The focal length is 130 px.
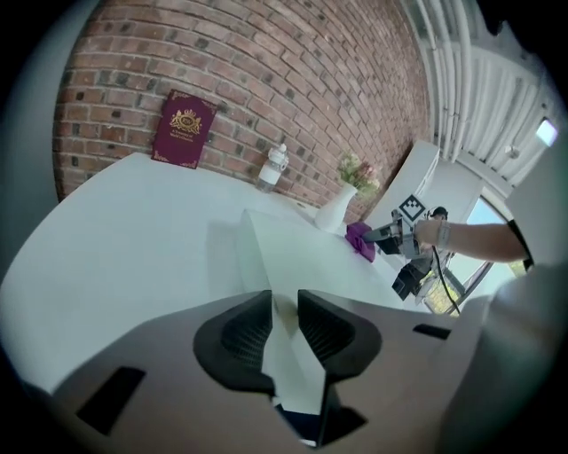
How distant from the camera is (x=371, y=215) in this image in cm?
127.9

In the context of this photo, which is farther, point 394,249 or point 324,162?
point 324,162

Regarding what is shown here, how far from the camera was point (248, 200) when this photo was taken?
40.4 centimetres

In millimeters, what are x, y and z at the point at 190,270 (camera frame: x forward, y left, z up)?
(141, 114, -55)

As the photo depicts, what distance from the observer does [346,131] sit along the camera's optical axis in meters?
0.620

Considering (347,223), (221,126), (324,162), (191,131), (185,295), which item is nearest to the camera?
(185,295)

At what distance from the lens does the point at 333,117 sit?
0.536 meters

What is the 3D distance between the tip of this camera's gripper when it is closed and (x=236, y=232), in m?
0.175

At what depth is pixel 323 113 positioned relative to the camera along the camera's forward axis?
50.7 centimetres

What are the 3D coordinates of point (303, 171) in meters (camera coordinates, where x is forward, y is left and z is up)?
(0.677, -0.108, 0.289)

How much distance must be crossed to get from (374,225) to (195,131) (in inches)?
61.38

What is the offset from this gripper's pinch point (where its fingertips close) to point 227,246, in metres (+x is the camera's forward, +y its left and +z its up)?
(0.101, 0.100, 0.020)

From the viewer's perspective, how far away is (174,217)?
191 mm

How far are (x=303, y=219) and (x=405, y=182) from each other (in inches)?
51.31

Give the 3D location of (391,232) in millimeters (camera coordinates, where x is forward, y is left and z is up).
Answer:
(295, -283, -18)

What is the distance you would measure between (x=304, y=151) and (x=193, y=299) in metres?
0.687

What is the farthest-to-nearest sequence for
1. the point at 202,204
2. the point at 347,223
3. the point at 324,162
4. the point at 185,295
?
the point at 347,223 > the point at 324,162 > the point at 202,204 > the point at 185,295

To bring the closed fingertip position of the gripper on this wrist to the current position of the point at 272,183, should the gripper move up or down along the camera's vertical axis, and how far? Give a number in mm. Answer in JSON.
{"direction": "up", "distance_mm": 229}

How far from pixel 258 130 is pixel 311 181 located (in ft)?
1.335

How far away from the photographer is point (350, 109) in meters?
0.534

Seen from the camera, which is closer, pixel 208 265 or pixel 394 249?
pixel 208 265

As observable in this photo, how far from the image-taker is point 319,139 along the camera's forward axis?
590 millimetres

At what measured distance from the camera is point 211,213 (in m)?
0.258

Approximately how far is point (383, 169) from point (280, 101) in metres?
1.144

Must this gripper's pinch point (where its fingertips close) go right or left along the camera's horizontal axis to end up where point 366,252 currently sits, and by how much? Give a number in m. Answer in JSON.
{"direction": "right", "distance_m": 0.224}

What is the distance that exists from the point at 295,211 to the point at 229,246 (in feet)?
1.264

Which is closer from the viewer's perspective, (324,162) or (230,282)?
(230,282)
